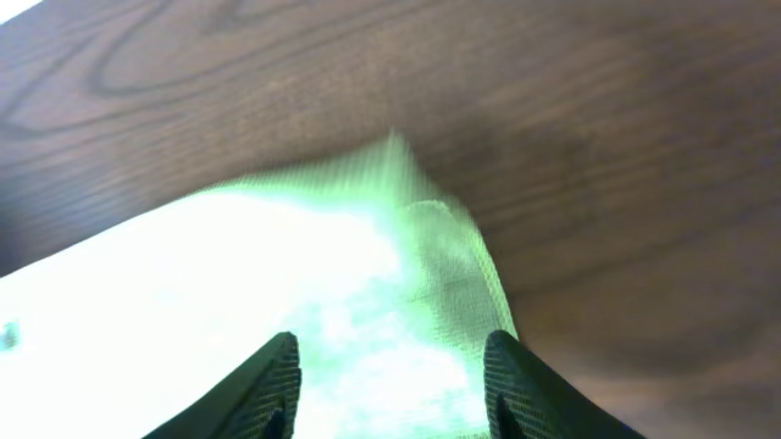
**Question:** left or right of the gripper, the cloth at (323, 250)? Format: JSON
**Answer:** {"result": "left"}

**Question:** how far do the fingers have to go forward to get to the cloth at (323, 250)
I need it in centimetres. Format: JSON
**Answer:** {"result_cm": 8}

